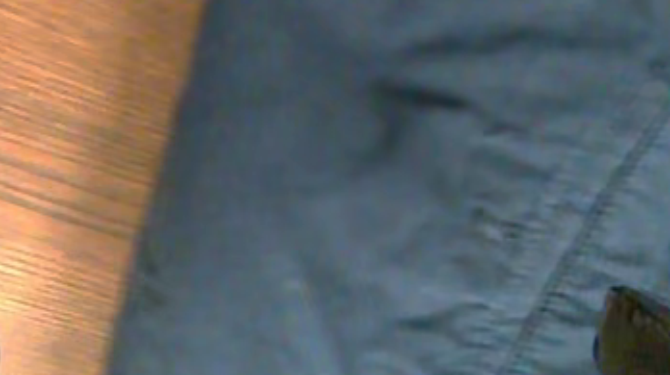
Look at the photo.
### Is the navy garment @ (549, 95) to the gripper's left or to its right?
Right.

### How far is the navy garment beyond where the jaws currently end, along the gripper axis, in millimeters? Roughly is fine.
Approximately 144 millimetres.

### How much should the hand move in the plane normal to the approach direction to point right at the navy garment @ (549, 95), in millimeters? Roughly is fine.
Right 95 millimetres and down 28 millimetres.

